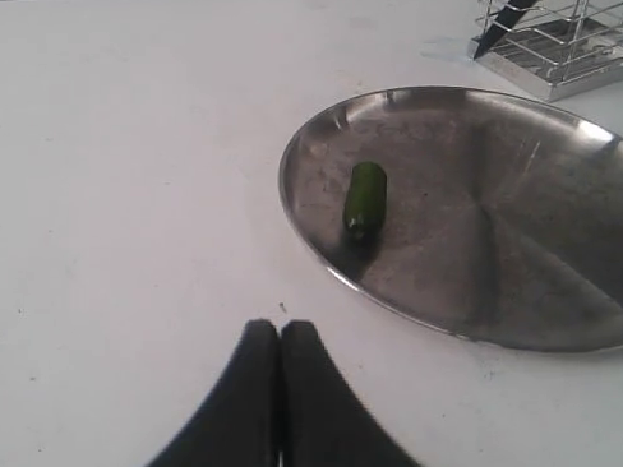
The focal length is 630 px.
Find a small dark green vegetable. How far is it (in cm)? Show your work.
Location: (365, 198)
Opposite edges: (344, 200), (384, 202)
Span in pixels = sqrt((384 - 344)^2 + (202 - 200)^2) = 40 px
True span: about 2.3 cm
Depth = focal length * true span / span in pixels = 630 * 2.3 / 40 = 36.2 cm
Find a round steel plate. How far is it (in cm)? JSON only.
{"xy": [529, 240], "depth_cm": 37.0}
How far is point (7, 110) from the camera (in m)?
0.48
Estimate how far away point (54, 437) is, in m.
0.25
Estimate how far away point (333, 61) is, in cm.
58.1
